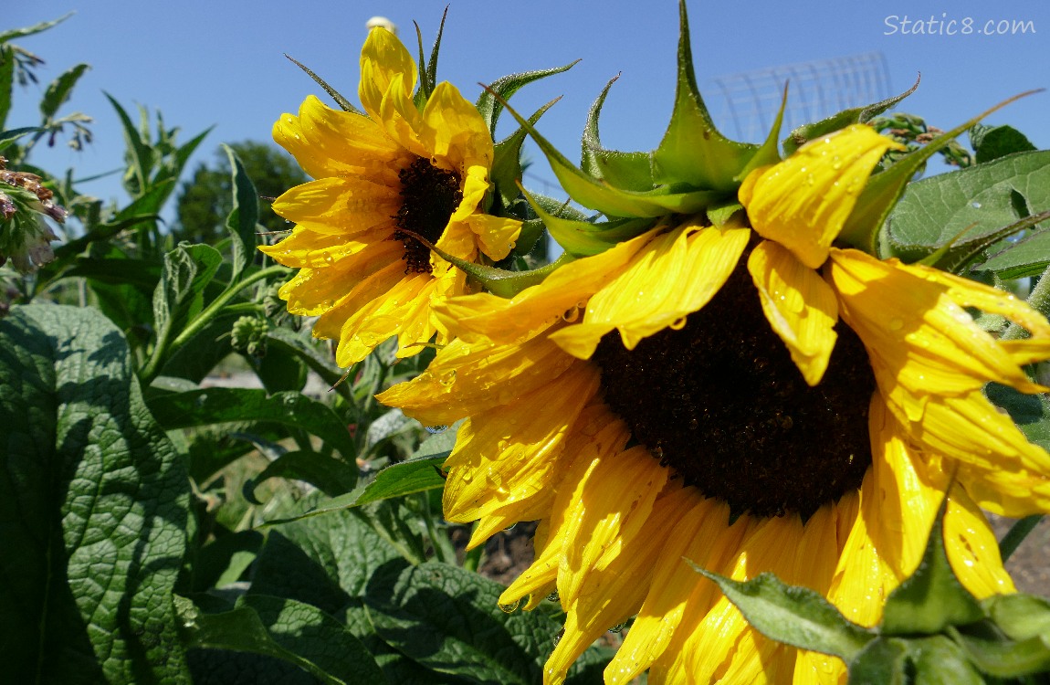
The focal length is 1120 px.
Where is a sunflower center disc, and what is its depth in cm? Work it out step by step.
Position in the image: (743, 407)
Endpoints: (599, 344), (869, 460)
Size in pixels = √((869 - 599)² + (460 - 344)²) = 294 px
Actual size ≈ 8.9 cm
Distance from the camera = focal length · actual size / size in pixels = 1120 · 8.9 / 294 = 33.9 cm
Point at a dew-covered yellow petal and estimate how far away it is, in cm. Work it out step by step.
Position in the image: (538, 298)
Endpoints: (452, 331), (653, 235)
Size in pixels = √((653 - 452)² + (331 - 235)²) = 223 px
Actual size ≈ 6.2 cm
Distance from the camera = focal length · actual size / size in pixels = 1120 · 6.2 / 223 = 31.1 cm
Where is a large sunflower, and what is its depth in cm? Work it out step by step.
Position in the image: (385, 204)
Endpoints: (354, 362), (407, 53)
Size in pixels = √((407 - 354)² + (362 - 53)²) = 314 px
Actual size ≈ 11.7 cm
Distance from the camera = focal length · actual size / size in pixels = 1120 · 11.7 / 314 = 41.7 cm
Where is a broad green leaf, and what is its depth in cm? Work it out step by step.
Position in the image: (253, 411)
Endpoints: (151, 400), (345, 426)
Size in pixels = √((345 - 151)² + (426 - 400)²) = 196 px
Actual size ≈ 9.5 cm
Distance from the camera = focal length · actual size / size in pixels = 1120 · 9.5 / 196 = 54.3 cm
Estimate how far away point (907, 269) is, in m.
0.27
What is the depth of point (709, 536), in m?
0.35
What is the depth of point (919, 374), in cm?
27.7
